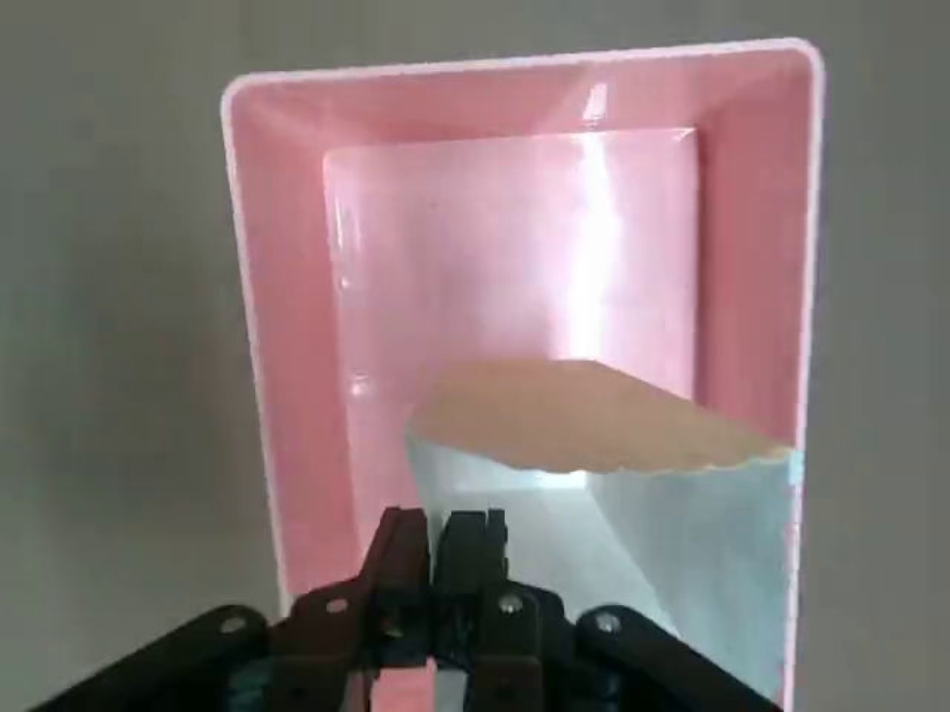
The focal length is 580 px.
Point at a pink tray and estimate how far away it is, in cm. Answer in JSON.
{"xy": [609, 206], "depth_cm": 32.8}
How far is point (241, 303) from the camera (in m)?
0.346
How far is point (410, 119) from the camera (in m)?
0.283
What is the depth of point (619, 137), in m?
0.321
